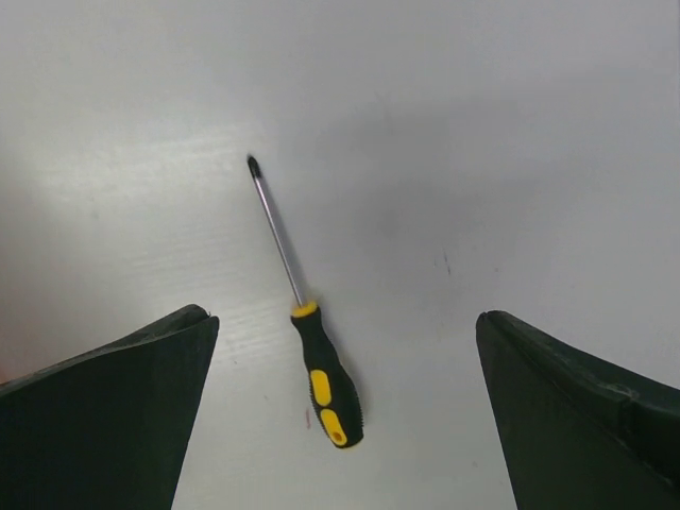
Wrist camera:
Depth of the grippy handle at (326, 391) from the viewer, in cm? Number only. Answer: 29.7
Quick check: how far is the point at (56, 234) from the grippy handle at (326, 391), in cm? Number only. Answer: 19.3
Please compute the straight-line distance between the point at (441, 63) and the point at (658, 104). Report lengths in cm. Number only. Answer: 15.8
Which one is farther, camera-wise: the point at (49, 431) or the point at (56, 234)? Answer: point at (56, 234)
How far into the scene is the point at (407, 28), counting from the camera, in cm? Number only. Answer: 27.9
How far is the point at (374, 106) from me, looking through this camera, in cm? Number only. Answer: 28.7
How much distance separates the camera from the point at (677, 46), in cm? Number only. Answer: 30.1
